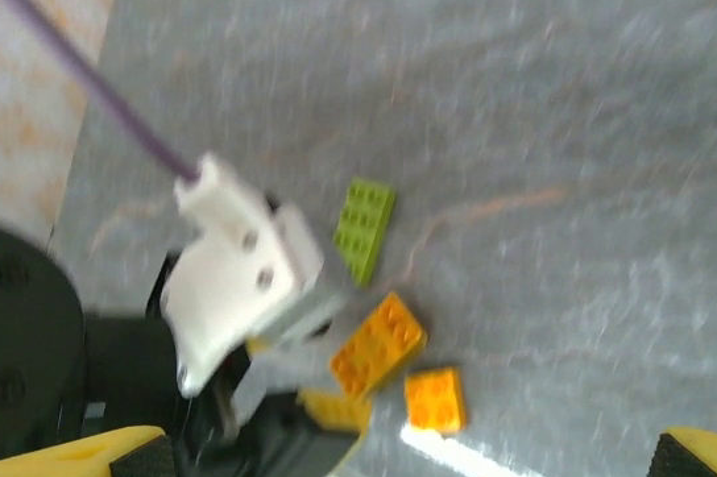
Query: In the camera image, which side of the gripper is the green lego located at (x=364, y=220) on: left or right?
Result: left
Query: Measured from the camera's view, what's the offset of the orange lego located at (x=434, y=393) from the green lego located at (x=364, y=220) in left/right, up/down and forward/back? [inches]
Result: 1.7 right, 3.9 down, 1.7 back
